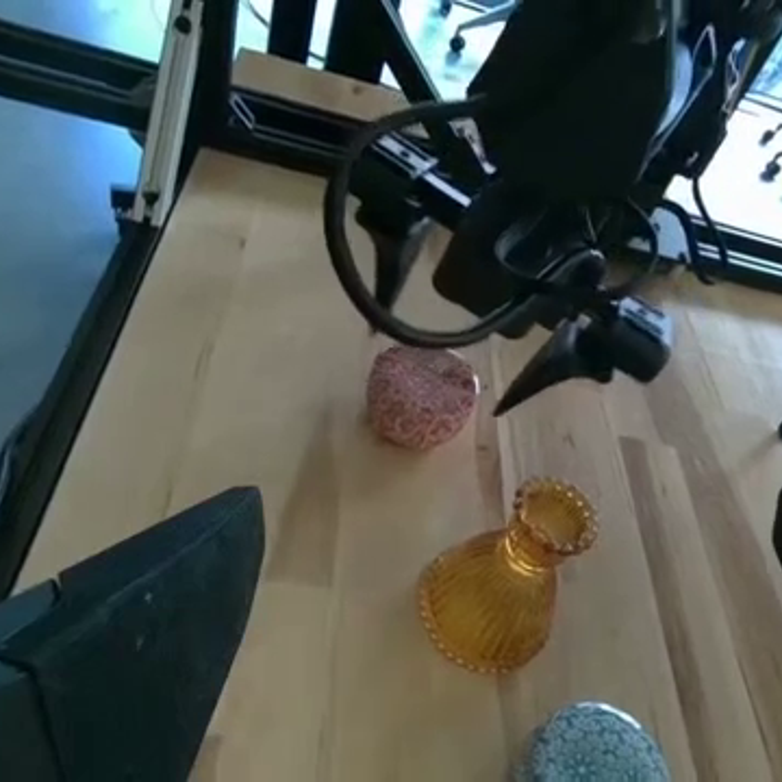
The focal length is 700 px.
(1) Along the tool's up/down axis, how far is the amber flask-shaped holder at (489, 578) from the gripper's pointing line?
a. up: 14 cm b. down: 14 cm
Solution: b
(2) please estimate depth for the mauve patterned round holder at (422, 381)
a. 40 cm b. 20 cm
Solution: a
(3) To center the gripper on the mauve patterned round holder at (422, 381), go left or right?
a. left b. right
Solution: a
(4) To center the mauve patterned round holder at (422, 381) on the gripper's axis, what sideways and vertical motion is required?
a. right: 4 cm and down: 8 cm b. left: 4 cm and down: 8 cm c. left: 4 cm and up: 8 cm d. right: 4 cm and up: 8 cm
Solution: b
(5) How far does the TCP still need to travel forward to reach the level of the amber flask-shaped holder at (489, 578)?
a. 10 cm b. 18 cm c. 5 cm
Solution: b
